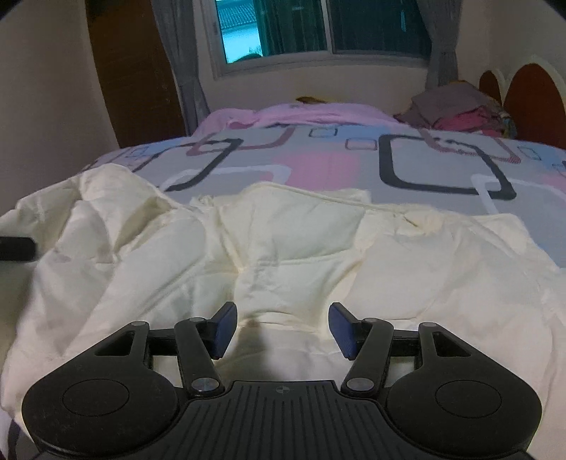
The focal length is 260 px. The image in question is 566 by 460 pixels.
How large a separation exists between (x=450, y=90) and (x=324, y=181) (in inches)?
59.29

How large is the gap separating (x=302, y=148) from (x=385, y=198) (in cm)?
24.1

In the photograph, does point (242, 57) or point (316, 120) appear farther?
point (242, 57)

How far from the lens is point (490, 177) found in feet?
1.159

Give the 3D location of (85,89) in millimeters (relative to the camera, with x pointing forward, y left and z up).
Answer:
(1622, 1870, 1458)

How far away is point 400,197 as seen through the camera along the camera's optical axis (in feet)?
1.100

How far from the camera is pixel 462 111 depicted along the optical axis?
101.2cm

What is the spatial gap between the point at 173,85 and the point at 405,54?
5.827ft

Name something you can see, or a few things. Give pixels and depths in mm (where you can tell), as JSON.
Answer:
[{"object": "pink sheet", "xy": [304, 115], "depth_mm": 754}, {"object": "cream quilted garment", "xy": [283, 248]}]

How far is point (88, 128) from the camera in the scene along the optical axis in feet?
5.903

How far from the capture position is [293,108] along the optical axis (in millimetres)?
832

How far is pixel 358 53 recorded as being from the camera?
1.452 meters

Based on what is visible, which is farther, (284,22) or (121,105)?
(121,105)

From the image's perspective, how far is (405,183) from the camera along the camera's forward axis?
1.198 ft

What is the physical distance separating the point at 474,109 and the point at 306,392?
60.46 inches

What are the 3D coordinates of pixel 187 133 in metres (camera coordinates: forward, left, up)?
(1.852, 0.758, 0.876)

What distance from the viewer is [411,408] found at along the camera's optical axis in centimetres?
4.5
